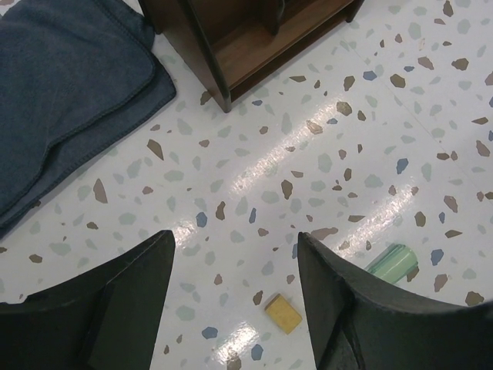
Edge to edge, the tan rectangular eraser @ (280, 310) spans twenty-two millimetres.
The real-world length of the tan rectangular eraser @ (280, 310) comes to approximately thirty-four millimetres.
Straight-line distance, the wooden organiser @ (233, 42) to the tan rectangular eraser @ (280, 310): two hundred sixty-six millimetres.
